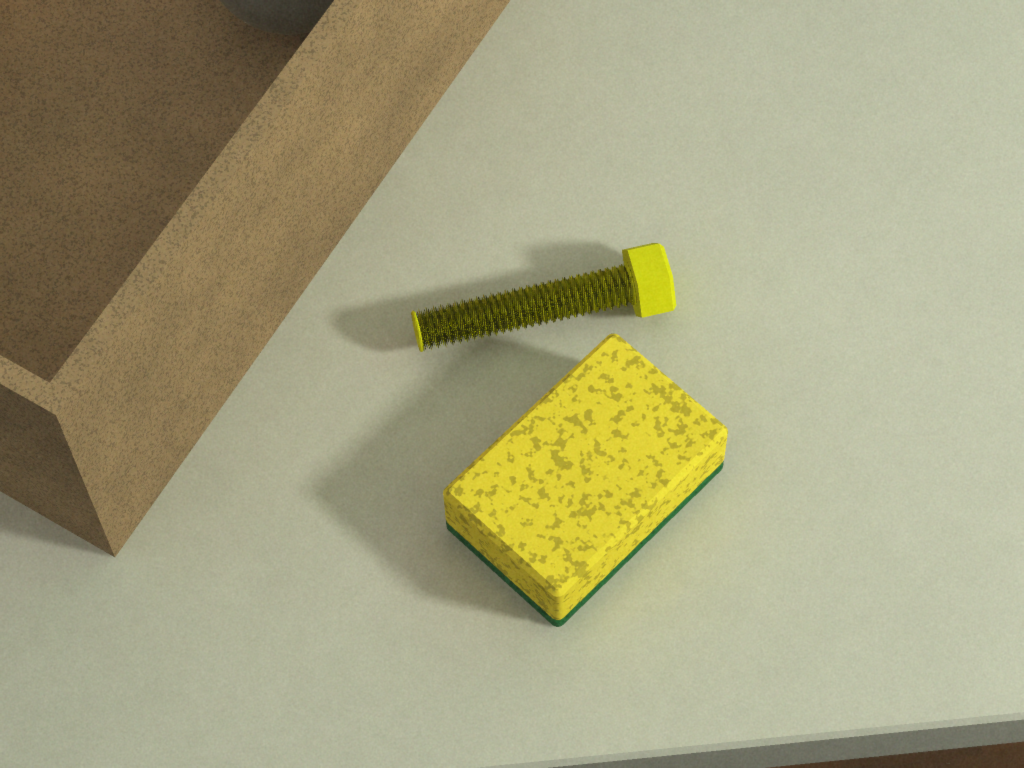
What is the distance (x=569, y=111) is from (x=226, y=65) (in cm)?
13.3

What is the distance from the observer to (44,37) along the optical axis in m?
1.009

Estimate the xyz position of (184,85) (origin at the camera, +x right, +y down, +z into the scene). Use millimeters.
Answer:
(-126, -114, 999)

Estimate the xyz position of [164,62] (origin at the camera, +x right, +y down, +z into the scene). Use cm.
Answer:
(-13.4, -12.4, 100.3)

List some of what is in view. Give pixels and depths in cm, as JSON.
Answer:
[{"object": "bolt", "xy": [556, 300], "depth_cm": 93.9}]

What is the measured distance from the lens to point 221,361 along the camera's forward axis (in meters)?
0.920

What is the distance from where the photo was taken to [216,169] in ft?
2.780

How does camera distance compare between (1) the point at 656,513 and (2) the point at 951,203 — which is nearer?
(1) the point at 656,513

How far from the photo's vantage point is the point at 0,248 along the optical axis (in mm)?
969

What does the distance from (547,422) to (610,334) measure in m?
0.041

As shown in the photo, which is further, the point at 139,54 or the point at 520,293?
the point at 139,54

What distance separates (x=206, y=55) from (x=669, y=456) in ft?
0.831

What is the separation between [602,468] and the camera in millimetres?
895

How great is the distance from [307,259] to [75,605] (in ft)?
0.494

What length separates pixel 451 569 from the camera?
915 millimetres

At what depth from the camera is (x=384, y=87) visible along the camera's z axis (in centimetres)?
93.5

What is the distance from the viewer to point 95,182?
98.1 centimetres
